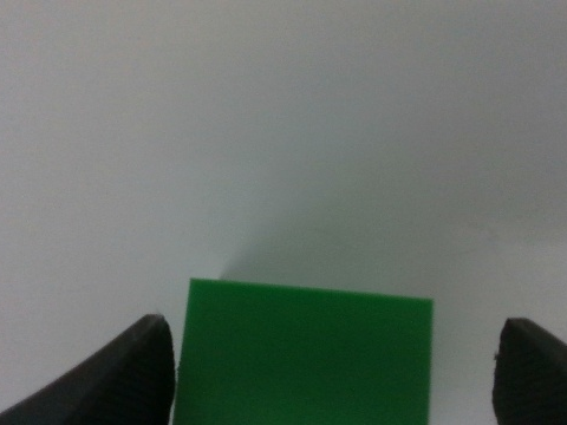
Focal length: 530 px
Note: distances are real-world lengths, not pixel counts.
Query: What is the direct line distance between point (x=150, y=324) and point (x=286, y=196)? Tell me briefly.
Result: Between point (x=150, y=324) and point (x=286, y=196), the distance is 6.1cm.
Query: Is there a can in this image?
Result: No.
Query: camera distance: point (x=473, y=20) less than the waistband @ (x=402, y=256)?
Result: The camera can't see the waistband from here.
Query: Which has the lower depth value, the green cube @ (x=307, y=355) or point (x=83, y=125)? Use a full sentence.
Result: For the green cube @ (x=307, y=355) versus point (x=83, y=125), closer to the camera is the green cube @ (x=307, y=355).
